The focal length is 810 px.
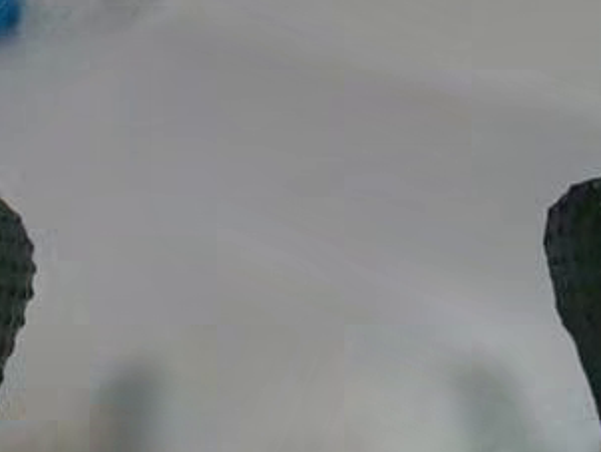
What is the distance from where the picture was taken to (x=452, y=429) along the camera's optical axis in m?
0.191

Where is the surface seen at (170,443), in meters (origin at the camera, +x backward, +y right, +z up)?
(-0.181, -0.029, -0.048)

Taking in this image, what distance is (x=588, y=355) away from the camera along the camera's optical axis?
9.6 centimetres

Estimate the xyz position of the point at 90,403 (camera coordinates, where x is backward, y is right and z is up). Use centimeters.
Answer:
(-18.7, -4.9, -4.1)

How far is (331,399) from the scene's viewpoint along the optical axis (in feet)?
0.640

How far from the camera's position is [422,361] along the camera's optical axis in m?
0.207

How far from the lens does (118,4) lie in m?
0.359

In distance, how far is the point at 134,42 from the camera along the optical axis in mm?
338

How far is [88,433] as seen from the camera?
0.180 meters

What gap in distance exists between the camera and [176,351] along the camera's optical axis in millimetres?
202

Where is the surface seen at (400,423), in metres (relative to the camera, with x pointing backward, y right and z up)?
(-0.191, 0.022, -0.045)

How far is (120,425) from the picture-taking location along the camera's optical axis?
0.600ft
